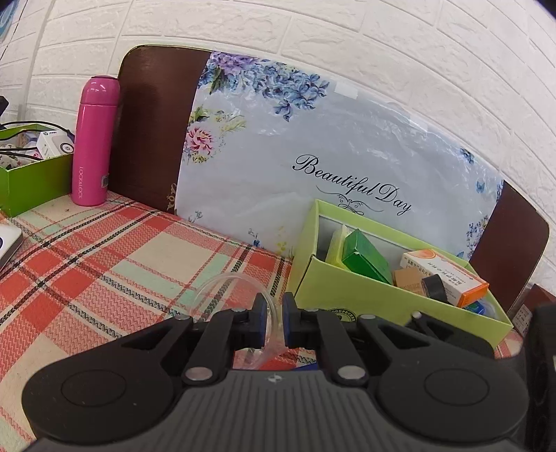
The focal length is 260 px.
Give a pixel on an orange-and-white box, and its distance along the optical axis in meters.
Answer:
(448, 275), 0.257 meters

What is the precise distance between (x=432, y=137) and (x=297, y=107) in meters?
0.188

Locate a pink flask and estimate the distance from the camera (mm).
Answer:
(94,139), 286 mm

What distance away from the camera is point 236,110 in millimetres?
306

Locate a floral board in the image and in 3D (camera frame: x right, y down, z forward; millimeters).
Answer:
(313, 150), at (51, -109, 316)

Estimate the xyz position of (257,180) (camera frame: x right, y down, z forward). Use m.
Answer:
(-0.022, -0.073, 0.343)

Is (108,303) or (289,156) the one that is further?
(289,156)

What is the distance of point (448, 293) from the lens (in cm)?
23.5

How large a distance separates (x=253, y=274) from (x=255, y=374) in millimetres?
247

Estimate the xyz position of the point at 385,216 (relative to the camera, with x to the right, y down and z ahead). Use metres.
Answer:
(0.156, -0.026, 0.335)

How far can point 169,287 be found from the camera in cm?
23.9

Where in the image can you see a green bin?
[31,181]

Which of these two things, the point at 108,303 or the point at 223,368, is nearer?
the point at 223,368

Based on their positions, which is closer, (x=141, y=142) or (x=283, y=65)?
(x=283, y=65)

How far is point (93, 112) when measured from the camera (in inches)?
10.48

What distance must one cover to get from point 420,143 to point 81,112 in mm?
475

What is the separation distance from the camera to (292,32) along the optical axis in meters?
0.275

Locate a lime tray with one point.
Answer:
[365, 289]

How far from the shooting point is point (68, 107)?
0.350 m

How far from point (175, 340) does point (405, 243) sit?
0.346 m

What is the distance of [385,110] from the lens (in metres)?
0.283

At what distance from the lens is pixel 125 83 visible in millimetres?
313

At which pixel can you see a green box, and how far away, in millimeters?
(365, 257), 233 millimeters
